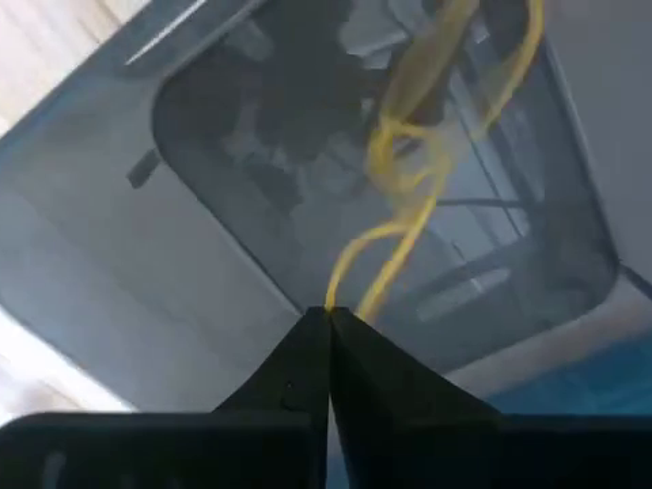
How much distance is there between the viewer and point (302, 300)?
0.614 ft

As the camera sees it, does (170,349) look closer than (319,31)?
No

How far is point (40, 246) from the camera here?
16.3cm

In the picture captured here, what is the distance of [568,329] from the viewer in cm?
20.8

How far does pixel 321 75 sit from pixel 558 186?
0.317 feet

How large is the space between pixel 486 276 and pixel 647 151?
6.9 cm

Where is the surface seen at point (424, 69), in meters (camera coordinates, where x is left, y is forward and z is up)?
(-0.031, 0.143, 0.055)

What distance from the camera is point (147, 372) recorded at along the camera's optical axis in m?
0.20

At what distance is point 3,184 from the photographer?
149 mm

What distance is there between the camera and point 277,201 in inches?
6.38

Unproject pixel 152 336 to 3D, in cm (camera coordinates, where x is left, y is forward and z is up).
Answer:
(7.8, 19.1, -4.1)

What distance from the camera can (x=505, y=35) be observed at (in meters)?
0.14

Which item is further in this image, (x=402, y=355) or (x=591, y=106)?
(x=591, y=106)

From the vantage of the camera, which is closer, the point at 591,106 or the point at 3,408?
the point at 591,106

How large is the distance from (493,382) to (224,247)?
0.15m

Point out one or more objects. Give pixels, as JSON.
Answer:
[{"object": "thin yellow rubber band", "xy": [427, 141]}]

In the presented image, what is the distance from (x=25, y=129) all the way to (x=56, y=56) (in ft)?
0.09

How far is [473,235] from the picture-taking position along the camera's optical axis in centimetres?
17.7
